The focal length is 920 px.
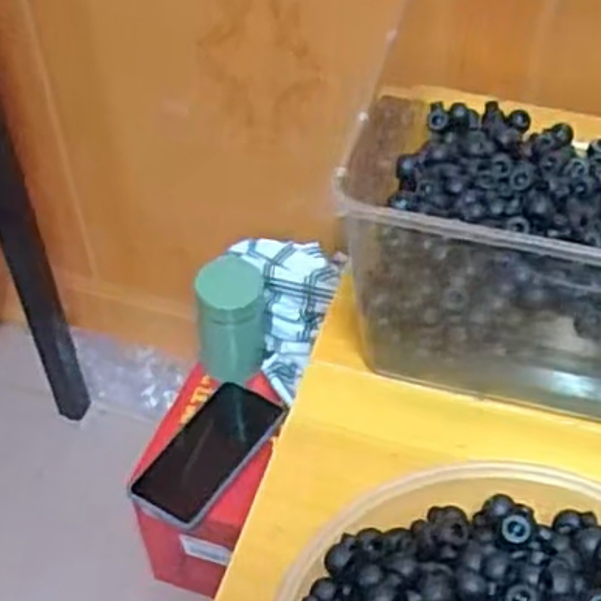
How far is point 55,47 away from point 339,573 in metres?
0.65

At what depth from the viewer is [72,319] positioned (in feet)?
3.63

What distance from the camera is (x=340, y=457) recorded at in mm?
519

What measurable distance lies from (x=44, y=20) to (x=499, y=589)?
27.30 inches

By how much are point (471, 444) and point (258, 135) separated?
1.465 feet

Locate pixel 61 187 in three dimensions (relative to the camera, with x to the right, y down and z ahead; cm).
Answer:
(-25.8, -11.9, 102.8)

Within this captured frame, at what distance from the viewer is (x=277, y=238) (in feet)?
3.12

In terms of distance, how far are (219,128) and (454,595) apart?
59.5 cm

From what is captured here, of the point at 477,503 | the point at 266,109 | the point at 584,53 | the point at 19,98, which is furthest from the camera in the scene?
the point at 19,98

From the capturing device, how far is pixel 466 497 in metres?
0.47

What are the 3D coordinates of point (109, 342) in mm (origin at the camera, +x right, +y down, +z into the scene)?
(-243, 55, 1179)

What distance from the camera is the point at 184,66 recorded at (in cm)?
87.4

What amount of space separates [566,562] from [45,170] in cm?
75.1

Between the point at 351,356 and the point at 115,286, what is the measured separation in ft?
1.90

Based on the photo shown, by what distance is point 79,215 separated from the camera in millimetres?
1048

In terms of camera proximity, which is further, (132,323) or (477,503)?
(132,323)

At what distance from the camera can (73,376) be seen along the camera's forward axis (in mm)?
1104

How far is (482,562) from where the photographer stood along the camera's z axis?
1.403ft

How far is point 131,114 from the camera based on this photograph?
3.057 feet

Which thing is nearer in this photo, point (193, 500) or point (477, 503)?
point (477, 503)

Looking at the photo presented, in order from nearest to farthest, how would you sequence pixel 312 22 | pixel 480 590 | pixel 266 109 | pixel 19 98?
1. pixel 480 590
2. pixel 312 22
3. pixel 266 109
4. pixel 19 98

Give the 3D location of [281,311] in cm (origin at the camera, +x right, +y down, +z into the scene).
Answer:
(-1.8, 1.3, 91.6)

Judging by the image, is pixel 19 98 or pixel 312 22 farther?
pixel 19 98
